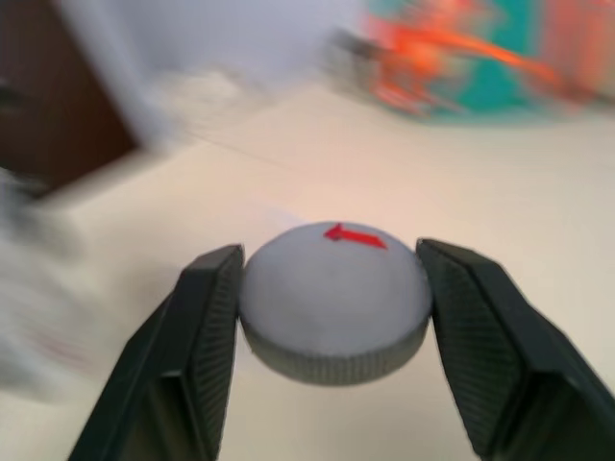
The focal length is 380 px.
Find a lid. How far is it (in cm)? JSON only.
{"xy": [333, 299], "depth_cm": 8.3}
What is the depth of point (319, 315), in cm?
8.0
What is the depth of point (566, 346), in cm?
6.2
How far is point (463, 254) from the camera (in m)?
0.080
